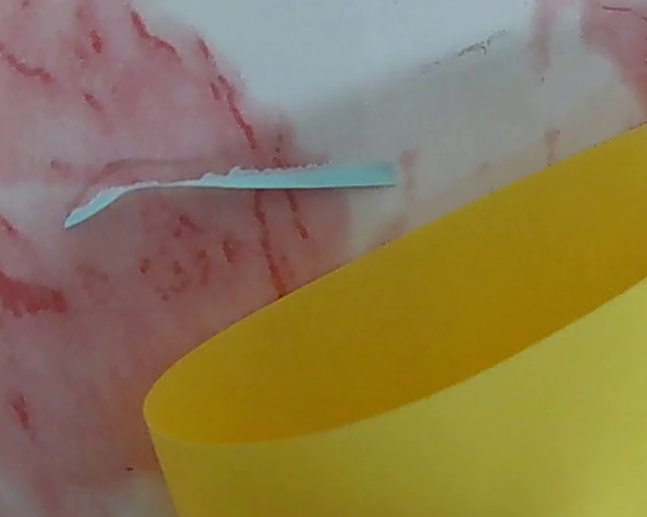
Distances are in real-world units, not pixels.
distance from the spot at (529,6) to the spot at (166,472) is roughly 6.2cm
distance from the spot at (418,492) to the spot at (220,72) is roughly 4.6cm
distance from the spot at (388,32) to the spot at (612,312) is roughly 4.6cm
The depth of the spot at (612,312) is 9.2cm.
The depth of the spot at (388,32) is 7.4cm.
